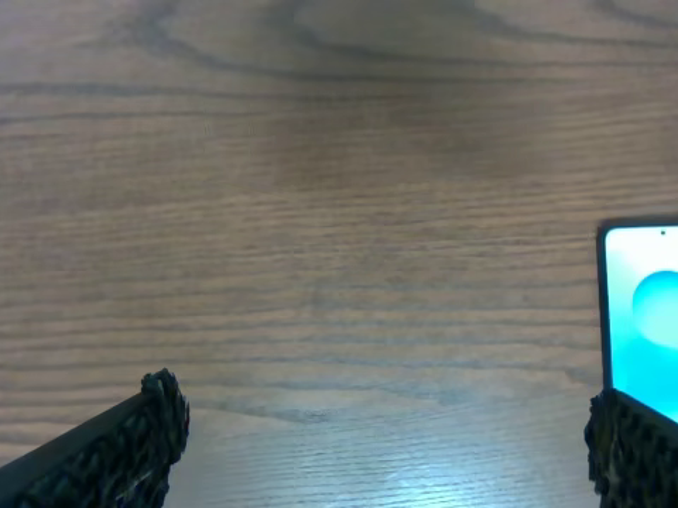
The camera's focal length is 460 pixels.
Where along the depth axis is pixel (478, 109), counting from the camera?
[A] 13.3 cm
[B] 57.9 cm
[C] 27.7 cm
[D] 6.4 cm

C

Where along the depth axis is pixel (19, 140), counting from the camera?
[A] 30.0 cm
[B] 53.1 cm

A

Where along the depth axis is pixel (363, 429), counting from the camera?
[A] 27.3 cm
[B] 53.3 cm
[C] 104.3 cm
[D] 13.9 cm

A

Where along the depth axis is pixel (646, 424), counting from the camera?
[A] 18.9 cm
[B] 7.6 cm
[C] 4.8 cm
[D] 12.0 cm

B

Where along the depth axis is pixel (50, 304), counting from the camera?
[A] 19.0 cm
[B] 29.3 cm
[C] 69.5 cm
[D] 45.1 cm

B

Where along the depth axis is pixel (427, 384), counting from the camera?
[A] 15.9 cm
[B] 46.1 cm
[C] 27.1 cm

C

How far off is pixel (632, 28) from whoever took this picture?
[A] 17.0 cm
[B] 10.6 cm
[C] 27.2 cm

C

